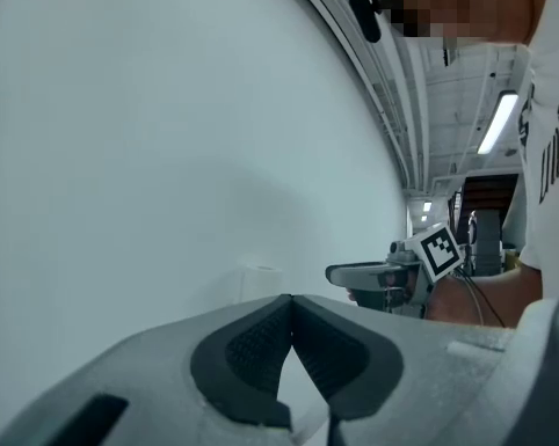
Depth comparison between the surface at [201, 307] and the surface at [425, 251]: which is farther?
Answer:
Between the surface at [201, 307] and the surface at [425, 251], the greater distance from the camera belongs to the surface at [201, 307].
checking depth order, the surface at [378, 134] or the surface at [135, 278] nearer the camera?
Answer:
Between the surface at [378, 134] and the surface at [135, 278], the one closer to the camera is the surface at [135, 278].
How far away does the surface at [262, 173] sit from the point where this was shot?
Answer:
Measured from the camera, the surface at [262, 173] is 42.1cm away.
I'm trying to tell which is farther from the camera, the surface at [371, 60] or the surface at [183, 292].
Answer:
As for the surface at [371, 60] and the surface at [183, 292], the farther away is the surface at [371, 60].
How far would I have to move to get from the surface at [262, 173] to the surface at [425, 251] in a straight line?
Answer:
Measured point to point, the surface at [262, 173] and the surface at [425, 251] are 36.8cm apart.
